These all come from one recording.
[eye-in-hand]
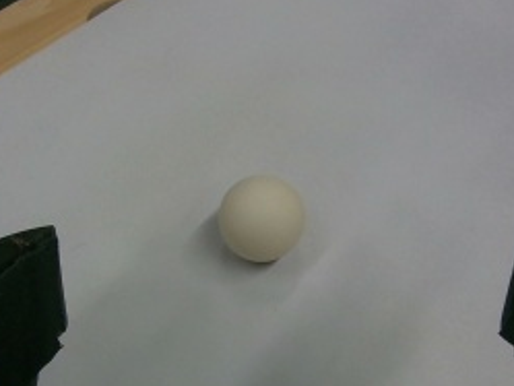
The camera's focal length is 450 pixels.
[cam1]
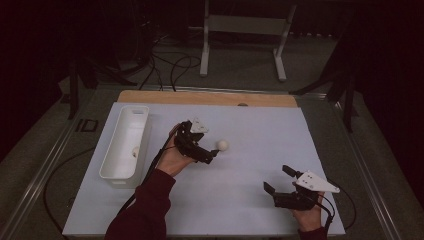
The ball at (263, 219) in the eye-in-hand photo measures 4.0 centimetres across.
